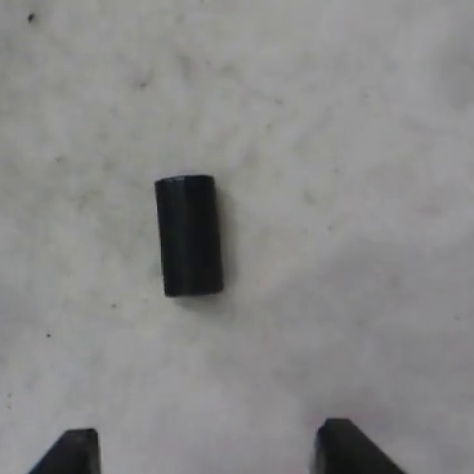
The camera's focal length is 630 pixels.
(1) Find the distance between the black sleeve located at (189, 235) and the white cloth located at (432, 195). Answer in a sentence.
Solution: From the black sleeve located at (189, 235) to the white cloth located at (432, 195) it is 7.5 centimetres.
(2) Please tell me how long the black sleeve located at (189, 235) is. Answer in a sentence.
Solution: Tip to tip, the black sleeve located at (189, 235) measures about 3.5 centimetres.
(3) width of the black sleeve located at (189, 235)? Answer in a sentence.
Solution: In reality, the black sleeve located at (189, 235) is 1.8 centimetres wide.
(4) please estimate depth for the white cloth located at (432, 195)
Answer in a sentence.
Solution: In this image, the depth of the white cloth located at (432, 195) is roughly 19.3 centimetres.
